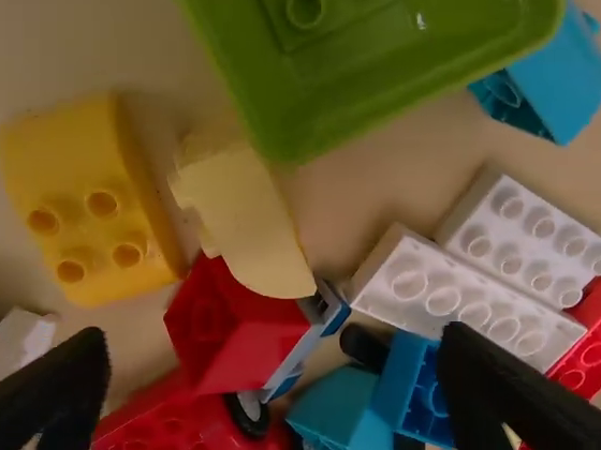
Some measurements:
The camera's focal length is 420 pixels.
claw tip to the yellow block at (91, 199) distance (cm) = 7
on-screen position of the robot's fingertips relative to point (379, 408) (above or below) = above
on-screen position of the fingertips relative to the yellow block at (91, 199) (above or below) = below
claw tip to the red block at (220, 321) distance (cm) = 4
